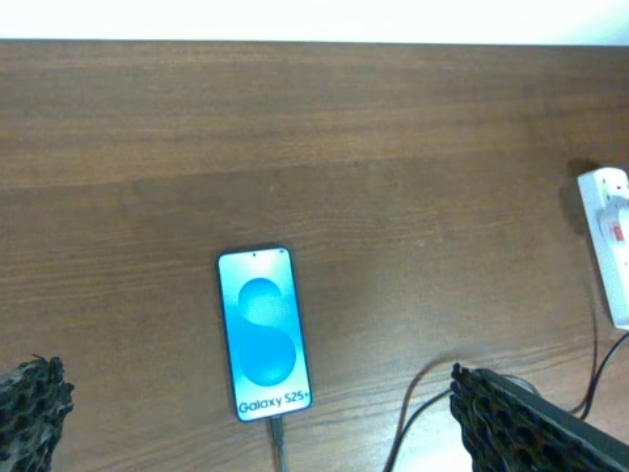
Question: To pick up the phone, how wide is it across? A rough figure will do.
Answer: about 74 millimeters

Question: How long is the phone please? A rough figure will do.
Answer: about 157 millimeters

Question: What's the distance from my viewpoint to the phone? A rough figure will do.
Answer: about 412 millimeters

